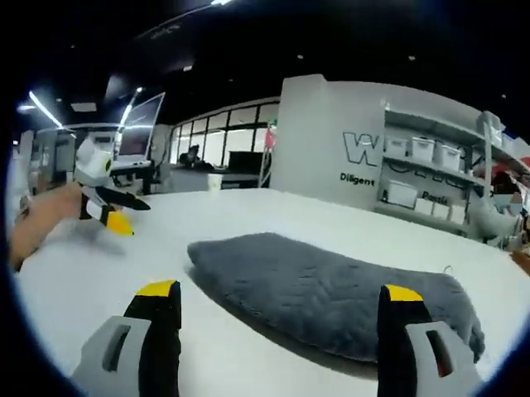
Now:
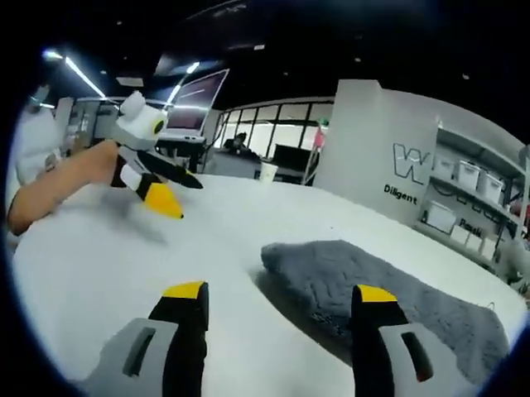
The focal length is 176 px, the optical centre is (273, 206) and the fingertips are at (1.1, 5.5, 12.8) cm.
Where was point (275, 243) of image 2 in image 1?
[199, 241]
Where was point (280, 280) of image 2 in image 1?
[201, 269]
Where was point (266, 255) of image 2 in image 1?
[190, 252]
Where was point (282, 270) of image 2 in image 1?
[201, 261]
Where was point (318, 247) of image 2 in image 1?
[239, 241]
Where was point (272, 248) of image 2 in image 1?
[195, 245]
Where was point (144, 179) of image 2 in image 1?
[104, 209]
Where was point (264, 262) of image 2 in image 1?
[191, 258]
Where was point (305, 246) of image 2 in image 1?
[227, 241]
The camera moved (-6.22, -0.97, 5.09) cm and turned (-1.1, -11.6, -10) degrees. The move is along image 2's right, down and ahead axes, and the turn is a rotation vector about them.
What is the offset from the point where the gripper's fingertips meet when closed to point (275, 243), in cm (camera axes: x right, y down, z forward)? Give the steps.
Same point in image 1: (199, 241)
Lens distortion: too large to triangulate
Depth ≈ 18.0 cm
Right of the camera = (x − centre x) × depth ÷ focal length = (275 − 273) × 18.0 ÷ 176 = 0.2 cm
Down from the camera = (y − centre y) × depth ÷ focal length = (243 − 206) × 18.0 ÷ 176 = 3.8 cm
Offset = (right, down, depth) − fingertips = (0.2, 3.8, 18.0) − (1.1, 5.5, 12.8) = (-0.9, -1.7, 5.2) cm
Between the fingers? no
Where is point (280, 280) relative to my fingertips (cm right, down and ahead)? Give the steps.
Same point in image 1: (201, 269)
Lens distortion: too large to triangulate
Depth ≈ 15.0 cm
Right of the camera ≈ 0.6 cm
Down from the camera ≈ 6.7 cm
Offset = (right, down, depth) − fingertips = (0.6, 6.7, 15.0) − (1.1, 5.5, 12.8) = (-0.5, 1.2, 2.2) cm
Between the fingers? no
